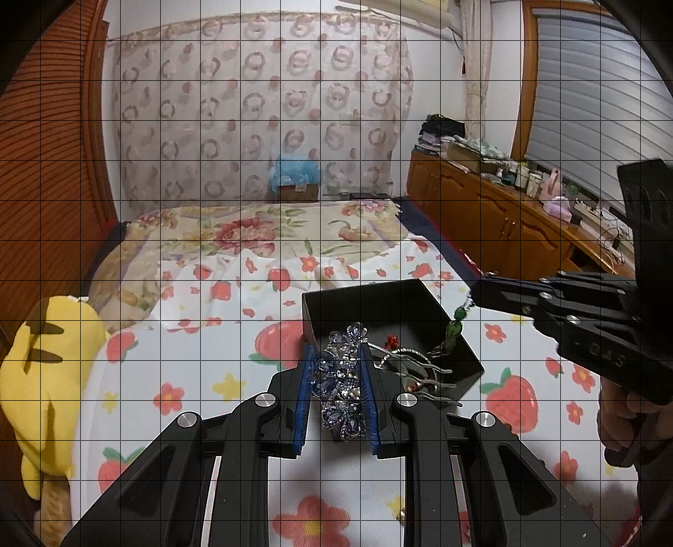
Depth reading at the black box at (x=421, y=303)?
268 mm

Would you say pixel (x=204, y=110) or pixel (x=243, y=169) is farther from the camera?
pixel (x=243, y=169)

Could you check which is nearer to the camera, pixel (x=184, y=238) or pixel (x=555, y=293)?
pixel (x=555, y=293)

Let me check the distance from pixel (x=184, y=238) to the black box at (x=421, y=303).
1017 mm

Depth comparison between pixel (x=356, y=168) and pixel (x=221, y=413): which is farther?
pixel (x=356, y=168)

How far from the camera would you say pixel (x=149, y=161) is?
1391 mm

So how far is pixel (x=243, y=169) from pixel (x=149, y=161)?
775 mm

